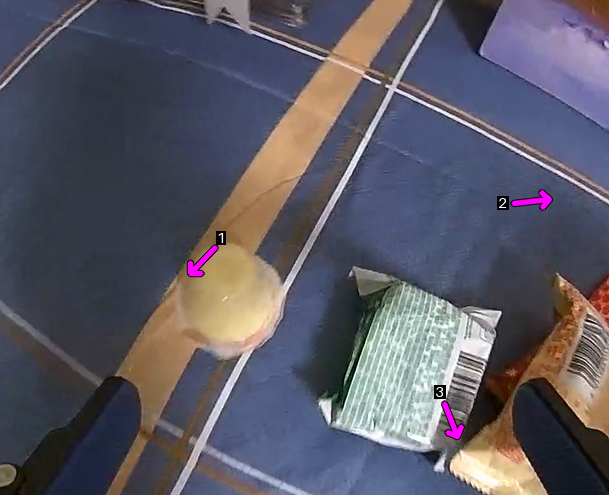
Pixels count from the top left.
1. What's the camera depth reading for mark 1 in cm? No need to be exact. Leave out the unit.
16
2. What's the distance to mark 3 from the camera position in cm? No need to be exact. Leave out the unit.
15
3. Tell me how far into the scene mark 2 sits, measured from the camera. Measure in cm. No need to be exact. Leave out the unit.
24
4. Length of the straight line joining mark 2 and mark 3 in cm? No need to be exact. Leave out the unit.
16
